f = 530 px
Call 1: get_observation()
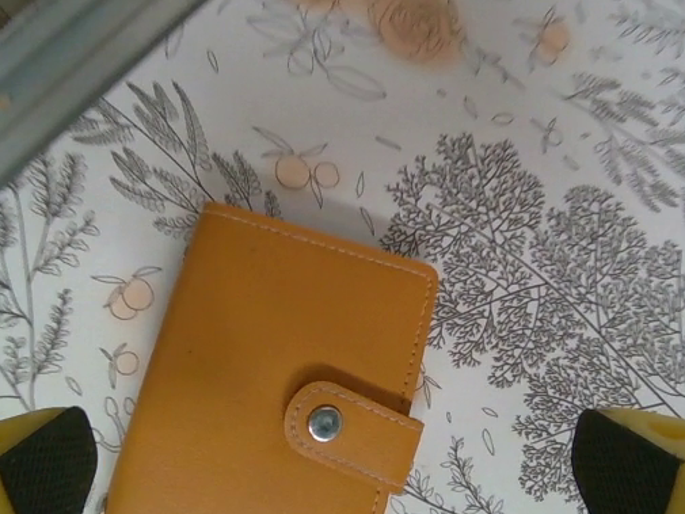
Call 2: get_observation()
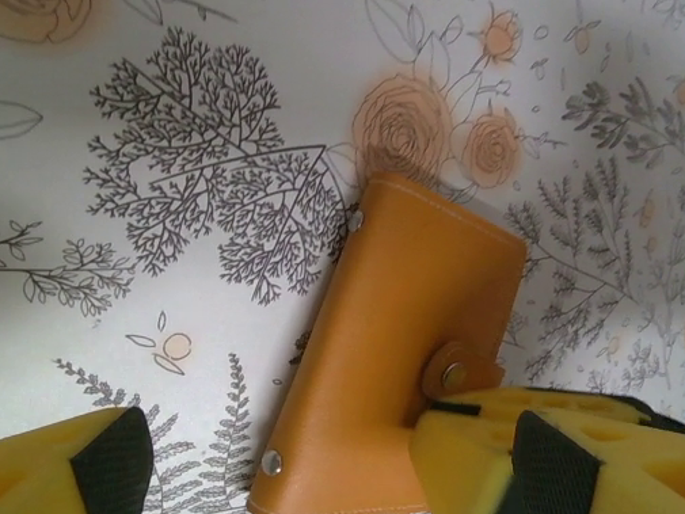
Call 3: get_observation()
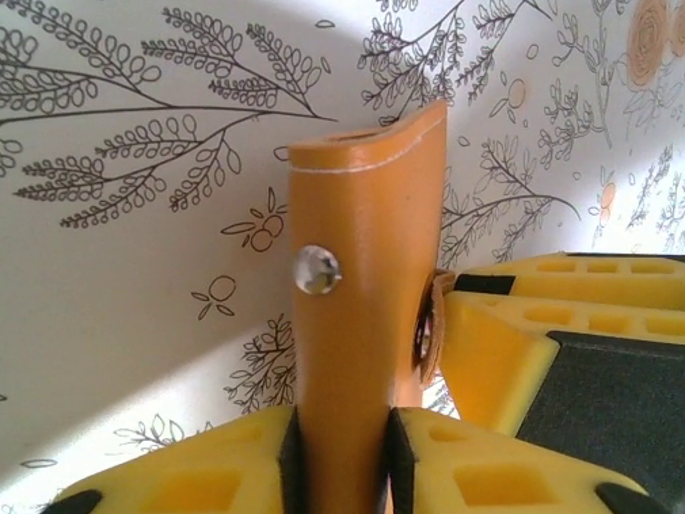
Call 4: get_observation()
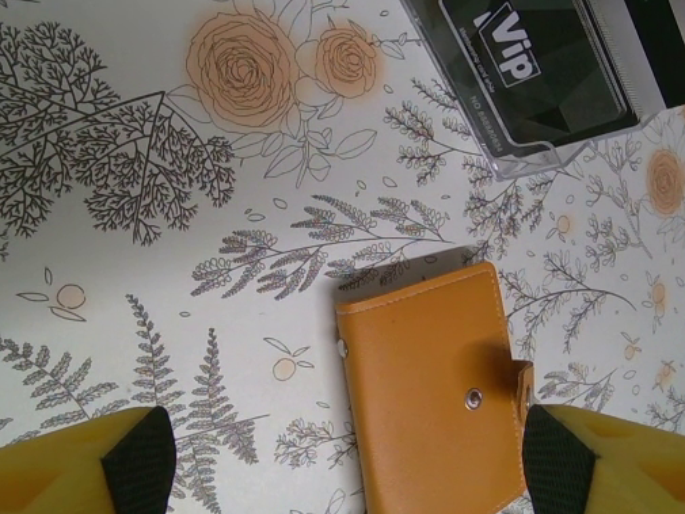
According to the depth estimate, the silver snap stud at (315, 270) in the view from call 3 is 7.5 cm from the camera.
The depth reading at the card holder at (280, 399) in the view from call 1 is 15.0 cm.
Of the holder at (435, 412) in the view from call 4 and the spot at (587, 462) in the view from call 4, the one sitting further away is the holder at (435, 412) in the view from call 4.
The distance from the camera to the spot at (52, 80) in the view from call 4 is 14.7 cm.
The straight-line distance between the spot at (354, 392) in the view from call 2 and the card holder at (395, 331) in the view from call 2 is 2.2 cm.
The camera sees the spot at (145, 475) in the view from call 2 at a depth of 9.4 cm.
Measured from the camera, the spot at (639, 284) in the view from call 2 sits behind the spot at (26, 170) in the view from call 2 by 15.7 cm.
